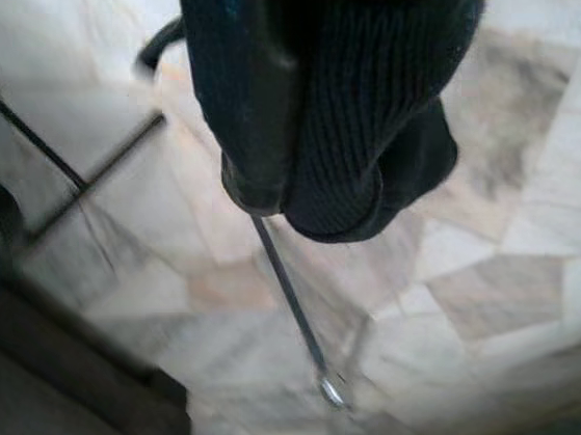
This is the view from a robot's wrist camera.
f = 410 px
- which one is more distant the point at (x=127, y=263) or the point at (x=220, y=344)
- the point at (x=220, y=344)
- What's the range from the camera to the point at (x=406, y=230) (cm)?
- 83.1 cm
- camera to the point at (x=242, y=305) distance pls
Give it in cm.
- 91.6 cm
- Check whether the distance from the camera to the point at (x=203, y=383) exceeds 200 cm. Write 1 for yes and 0 for no.
- 0
- How far are the point at (x=235, y=325) and the point at (x=242, y=305) from each other (cm)?
- 6.6 cm
- What's the depth of the point at (x=473, y=300) in this frame (cm)?
- 93.3 cm
- Is the point at (x=235, y=325) at less than 43 cm from the camera? Write 1 for yes and 0 for no.
- 0
